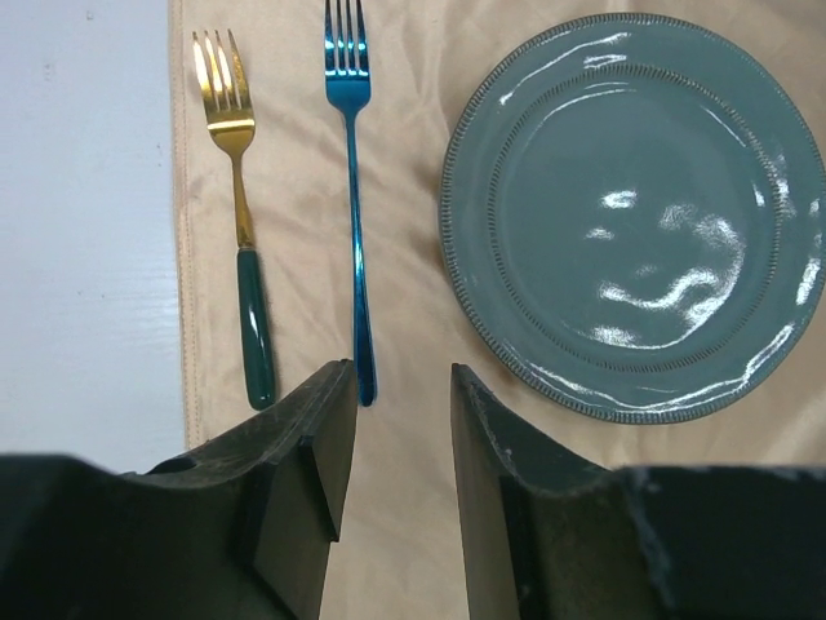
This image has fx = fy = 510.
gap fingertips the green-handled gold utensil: 19.7 centimetres
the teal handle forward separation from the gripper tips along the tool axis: 5.5 centimetres
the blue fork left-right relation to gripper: Left
